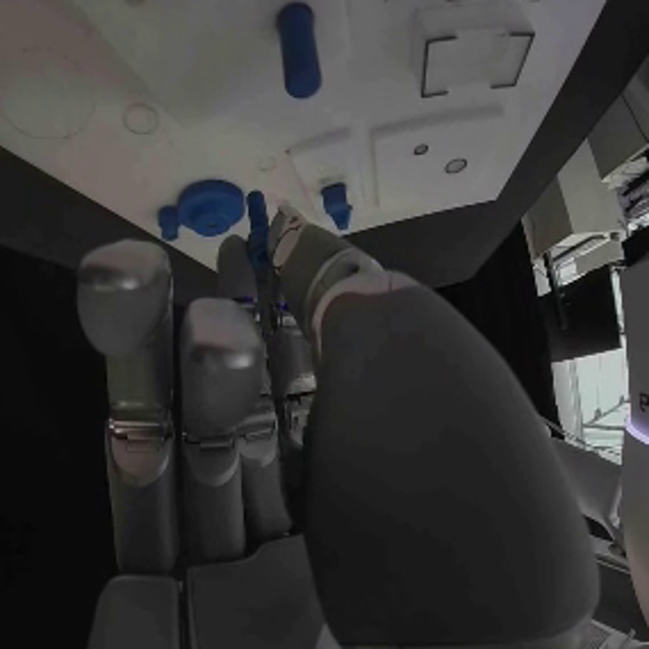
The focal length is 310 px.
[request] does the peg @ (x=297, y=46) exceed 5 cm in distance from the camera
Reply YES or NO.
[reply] YES
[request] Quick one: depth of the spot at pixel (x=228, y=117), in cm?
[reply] 18.3 cm
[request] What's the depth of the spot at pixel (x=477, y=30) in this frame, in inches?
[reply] 4.9 in
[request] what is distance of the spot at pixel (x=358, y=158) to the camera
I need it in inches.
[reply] 9.6 in
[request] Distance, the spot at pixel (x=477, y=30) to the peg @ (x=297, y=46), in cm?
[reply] 9.9 cm
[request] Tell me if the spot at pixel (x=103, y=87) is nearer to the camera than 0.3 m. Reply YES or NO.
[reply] YES
